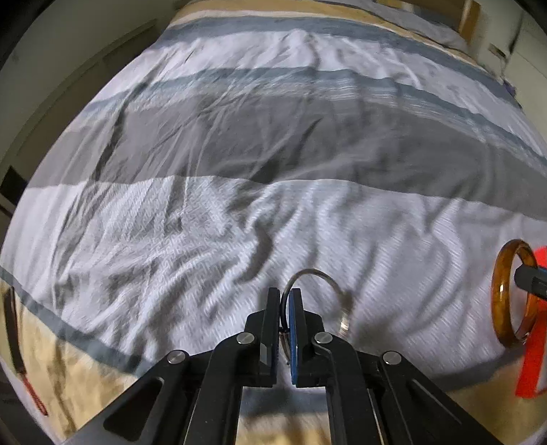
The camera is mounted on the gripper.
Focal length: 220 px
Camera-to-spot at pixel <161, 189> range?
Roughly 8.2 inches.

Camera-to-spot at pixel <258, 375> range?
Roughly 2.5 inches.

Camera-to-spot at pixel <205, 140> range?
Roughly 9.2 inches.

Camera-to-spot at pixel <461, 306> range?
Roughly 5.4 inches.

